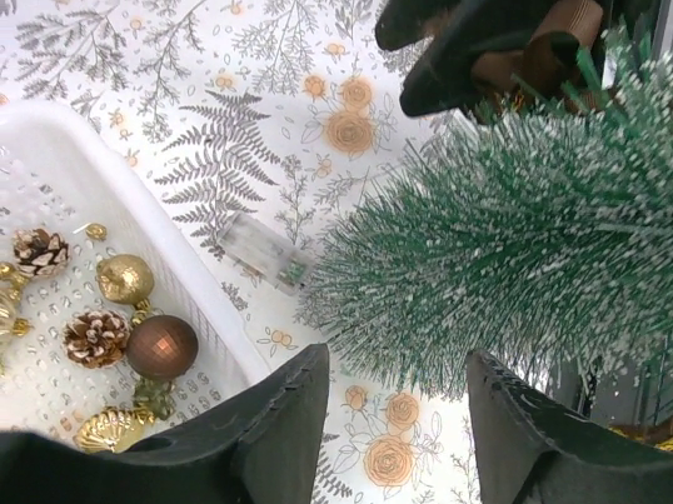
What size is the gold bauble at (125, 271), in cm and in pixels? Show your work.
Actual span ≈ 3.7 cm
Opposite edges: (125, 254), (125, 304)
Span in pixels = 304 − 254 = 50 px
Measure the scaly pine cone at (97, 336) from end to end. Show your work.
Actual span ≈ 3.9 cm
Opposite edges: (97, 312), (97, 367)
Span in pixels = 367 − 312 = 55 px
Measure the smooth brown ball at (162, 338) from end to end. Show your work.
Actual span ≈ 4.5 cm
Opposite edges: (162, 315), (162, 379)
Span in pixels = 379 − 315 = 64 px
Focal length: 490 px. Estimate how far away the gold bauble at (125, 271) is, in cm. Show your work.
Distance = focal length × actual span ÷ span in pixels = 490 × 3.7 ÷ 50 = 36.3 cm
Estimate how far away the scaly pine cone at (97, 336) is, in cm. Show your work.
Distance = focal length × actual span ÷ span in pixels = 490 × 3.9 ÷ 55 = 34.7 cm
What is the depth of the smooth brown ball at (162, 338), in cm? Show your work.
Distance = focal length × actual span ÷ span in pixels = 490 × 4.5 ÷ 64 = 34.5 cm
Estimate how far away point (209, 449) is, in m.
0.07
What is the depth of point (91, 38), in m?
0.43
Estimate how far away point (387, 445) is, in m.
0.39
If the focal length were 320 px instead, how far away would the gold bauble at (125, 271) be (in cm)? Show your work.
Distance = focal length × actual span ÷ span in pixels = 320 × 3.7 ÷ 50 = 23.7 cm
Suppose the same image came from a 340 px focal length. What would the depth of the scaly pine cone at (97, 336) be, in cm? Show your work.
Distance = focal length × actual span ÷ span in pixels = 340 × 3.9 ÷ 55 = 24.1 cm
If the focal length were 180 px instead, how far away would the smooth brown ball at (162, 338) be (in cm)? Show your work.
Distance = focal length × actual span ÷ span in pixels = 180 × 4.5 ÷ 64 = 12.7 cm
